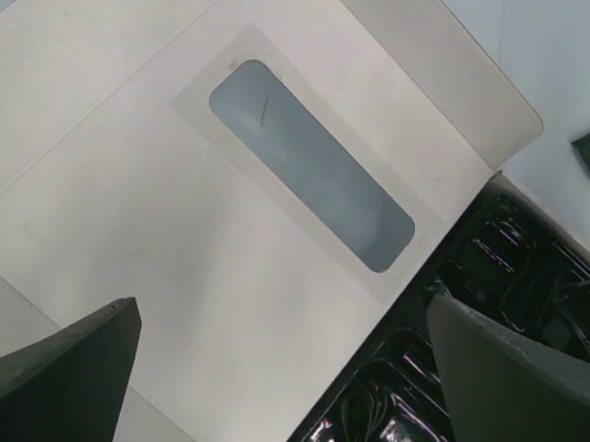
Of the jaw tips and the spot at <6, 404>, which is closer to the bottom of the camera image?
the spot at <6, 404>
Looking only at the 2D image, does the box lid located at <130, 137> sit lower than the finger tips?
no
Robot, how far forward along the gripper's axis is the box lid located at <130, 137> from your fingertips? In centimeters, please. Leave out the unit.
14.4
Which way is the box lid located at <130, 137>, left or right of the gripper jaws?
left
